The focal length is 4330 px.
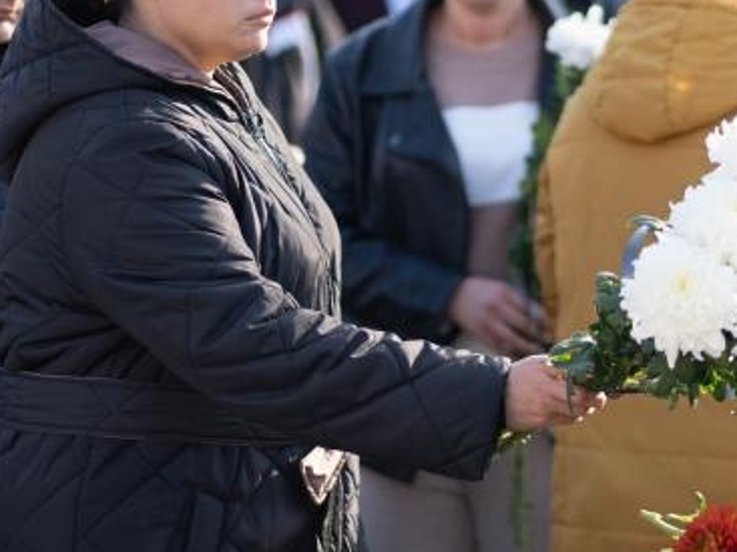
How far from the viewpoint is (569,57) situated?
9854mm

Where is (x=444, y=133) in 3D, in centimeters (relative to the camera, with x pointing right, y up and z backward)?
(18, 33, -1013)

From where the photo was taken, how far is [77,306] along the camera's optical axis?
666cm

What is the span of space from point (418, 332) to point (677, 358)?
404cm

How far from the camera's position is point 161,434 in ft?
21.8

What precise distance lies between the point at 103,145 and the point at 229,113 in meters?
0.40

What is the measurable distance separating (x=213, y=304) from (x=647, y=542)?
2.87 meters

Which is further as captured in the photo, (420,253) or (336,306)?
(420,253)

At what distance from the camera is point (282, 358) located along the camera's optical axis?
645cm

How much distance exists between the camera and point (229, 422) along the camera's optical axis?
670 cm

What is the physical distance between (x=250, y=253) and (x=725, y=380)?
0.80 meters

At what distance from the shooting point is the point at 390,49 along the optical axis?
10440mm

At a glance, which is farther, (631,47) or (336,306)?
(631,47)

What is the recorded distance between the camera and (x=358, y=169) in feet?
34.2

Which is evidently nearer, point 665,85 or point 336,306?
point 336,306

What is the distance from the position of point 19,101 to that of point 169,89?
0.78 ft

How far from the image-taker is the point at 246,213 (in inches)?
265

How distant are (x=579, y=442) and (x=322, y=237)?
231cm

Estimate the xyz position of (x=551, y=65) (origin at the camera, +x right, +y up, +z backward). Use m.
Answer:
(0.44, 0.51, -10.41)

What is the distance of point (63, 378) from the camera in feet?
22.0

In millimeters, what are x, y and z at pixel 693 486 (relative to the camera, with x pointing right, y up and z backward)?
(675, -437, -9005)
